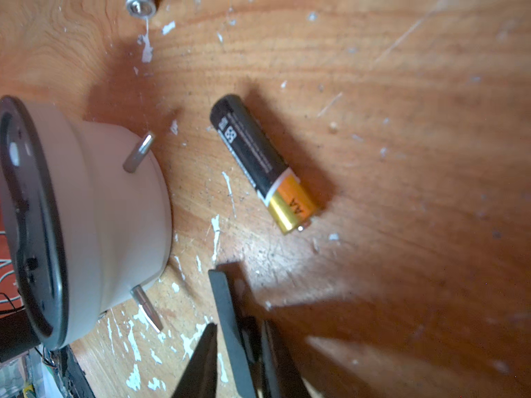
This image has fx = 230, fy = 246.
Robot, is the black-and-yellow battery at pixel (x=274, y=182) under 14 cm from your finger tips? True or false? True.
